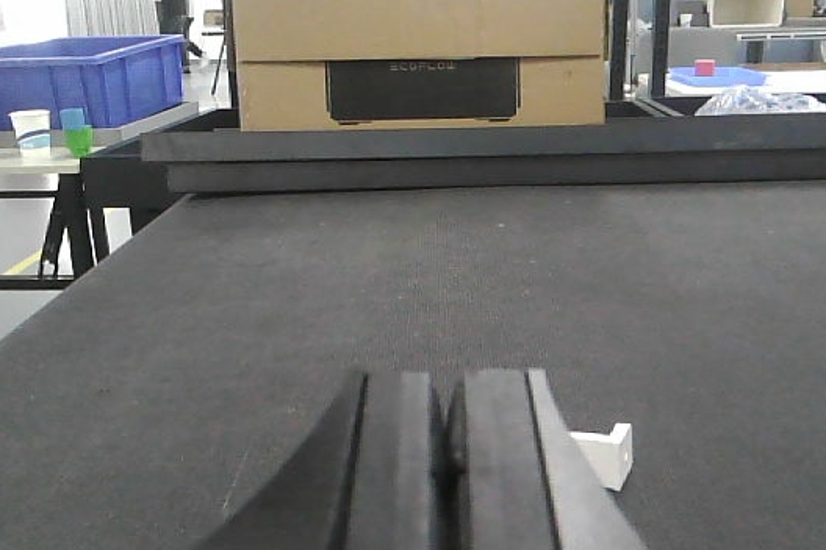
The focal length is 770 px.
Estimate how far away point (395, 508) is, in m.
0.08
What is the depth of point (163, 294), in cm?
65.0
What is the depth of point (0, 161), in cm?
136.9
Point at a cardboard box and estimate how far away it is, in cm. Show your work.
Location: (352, 41)
Edge pixels: (236, 44), (602, 36)
Apparent span = √((602 - 236)² + (44 - 36)²) = 366 px
True span ≈ 45.3 cm
Distance = focal length × true span / apparent span = 770 × 45.3 / 366 = 95.3 cm
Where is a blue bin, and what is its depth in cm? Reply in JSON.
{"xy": [124, 78], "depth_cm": 155.7}
